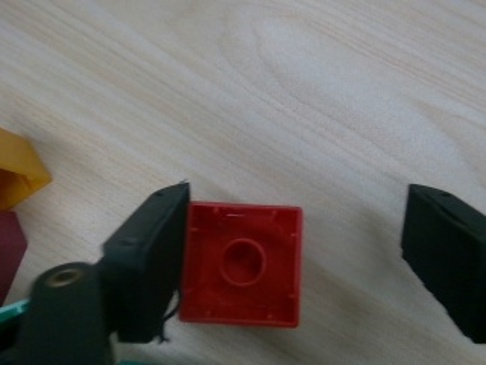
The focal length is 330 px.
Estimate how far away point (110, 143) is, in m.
0.120
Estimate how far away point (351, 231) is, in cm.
11.3
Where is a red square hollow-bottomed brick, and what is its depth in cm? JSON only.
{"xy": [240, 285], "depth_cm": 9.9}
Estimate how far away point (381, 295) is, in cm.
10.9
